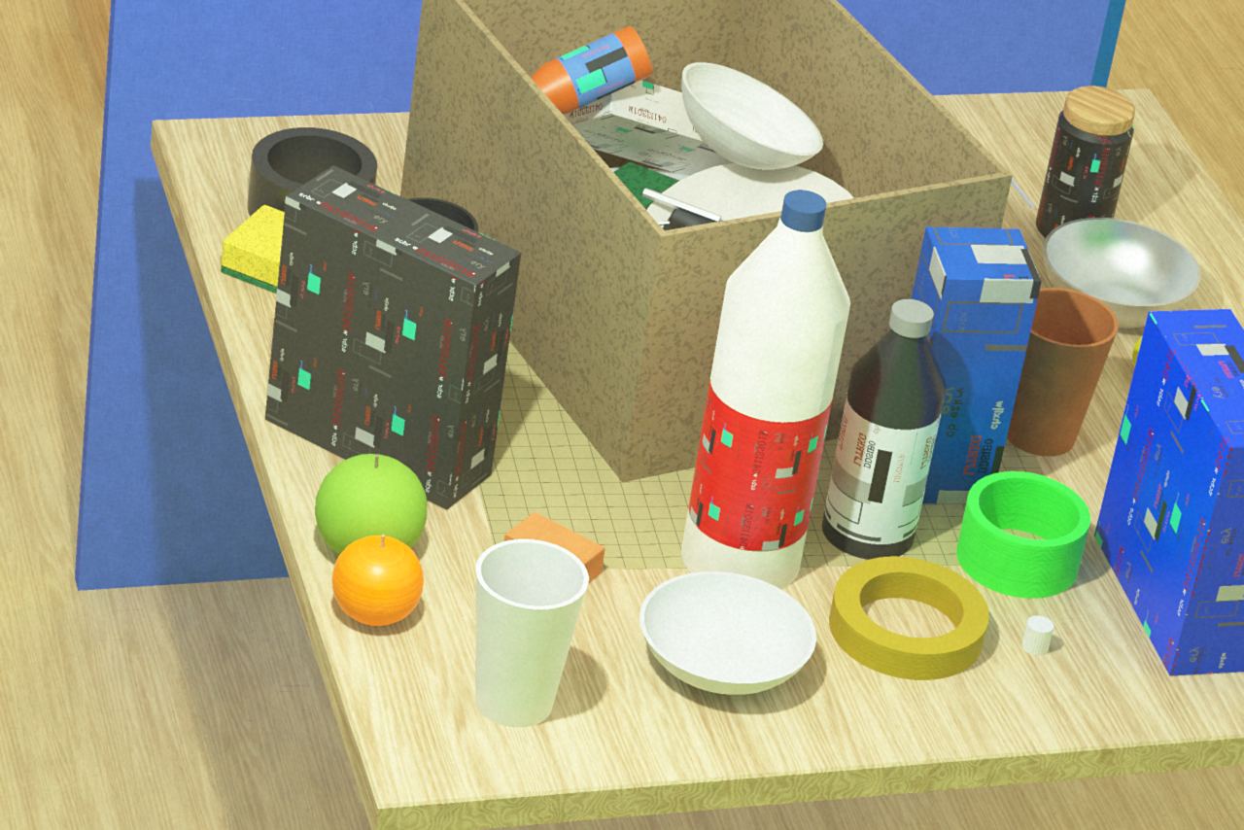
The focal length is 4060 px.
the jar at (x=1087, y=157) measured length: 0.11 meters
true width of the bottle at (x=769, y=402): 0.09 meters
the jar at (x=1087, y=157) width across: 0.06 meters
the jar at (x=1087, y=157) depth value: 3.32 meters
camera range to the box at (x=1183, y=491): 2.89 meters
